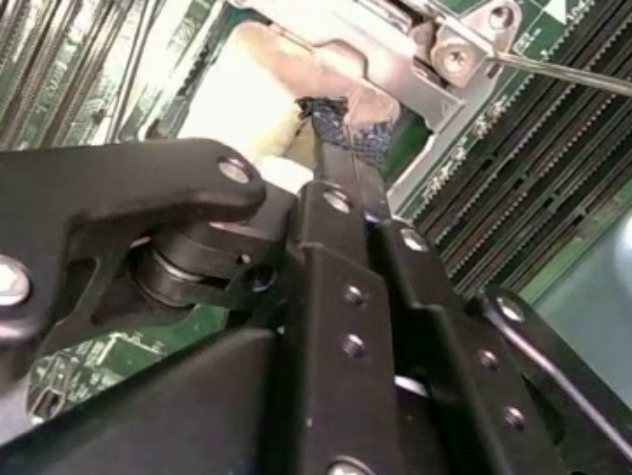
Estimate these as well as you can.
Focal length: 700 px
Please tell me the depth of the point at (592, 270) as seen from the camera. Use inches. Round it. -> 7 inches
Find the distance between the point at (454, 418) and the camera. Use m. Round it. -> 0.09 meters
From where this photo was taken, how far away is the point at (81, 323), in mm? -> 96 millimeters
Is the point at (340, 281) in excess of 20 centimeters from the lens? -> nope
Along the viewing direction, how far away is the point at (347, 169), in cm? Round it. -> 14 centimeters
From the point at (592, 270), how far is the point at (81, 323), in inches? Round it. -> 6 inches
